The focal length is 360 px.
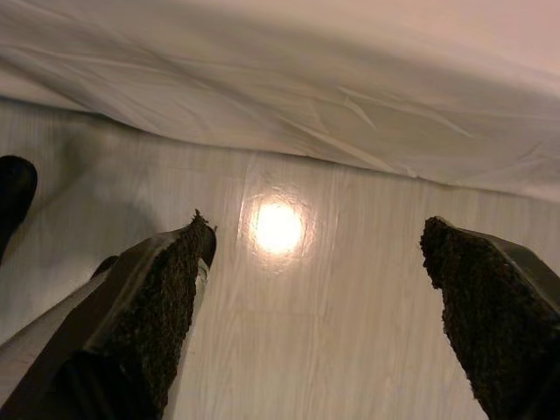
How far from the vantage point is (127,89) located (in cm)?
29.7

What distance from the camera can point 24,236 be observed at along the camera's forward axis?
58.7cm

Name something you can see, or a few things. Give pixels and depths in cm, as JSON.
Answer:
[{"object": "pale wooden floor", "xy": [332, 350], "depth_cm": 70.0}]

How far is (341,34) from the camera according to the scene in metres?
0.199

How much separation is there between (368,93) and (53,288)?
610 millimetres

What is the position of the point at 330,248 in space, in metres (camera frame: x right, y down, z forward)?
(0.099, 0.081, 0.689)

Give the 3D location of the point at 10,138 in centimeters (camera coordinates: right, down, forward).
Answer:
(-44.1, -11.2, 57.3)

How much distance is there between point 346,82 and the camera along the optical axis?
246 millimetres

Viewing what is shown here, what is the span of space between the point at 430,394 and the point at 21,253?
0.841 m

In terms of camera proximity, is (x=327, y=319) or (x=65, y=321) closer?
(x=65, y=321)

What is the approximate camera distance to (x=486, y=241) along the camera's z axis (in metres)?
0.081

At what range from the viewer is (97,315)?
0.063 meters

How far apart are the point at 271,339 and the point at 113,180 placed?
41.2 cm

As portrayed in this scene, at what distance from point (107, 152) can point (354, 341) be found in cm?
58.9

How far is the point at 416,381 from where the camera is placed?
73.9 cm

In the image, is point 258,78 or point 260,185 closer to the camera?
point 258,78

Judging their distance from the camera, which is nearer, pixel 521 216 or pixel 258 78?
pixel 258 78

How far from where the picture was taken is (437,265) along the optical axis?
10.1 centimetres
